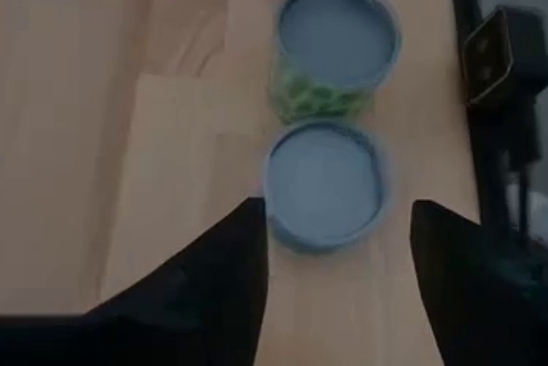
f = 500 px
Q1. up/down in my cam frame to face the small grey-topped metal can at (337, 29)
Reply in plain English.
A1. Up, in the camera frame.

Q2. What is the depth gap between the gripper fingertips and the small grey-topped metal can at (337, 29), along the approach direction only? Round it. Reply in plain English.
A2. About 16 centimeters along the axis.

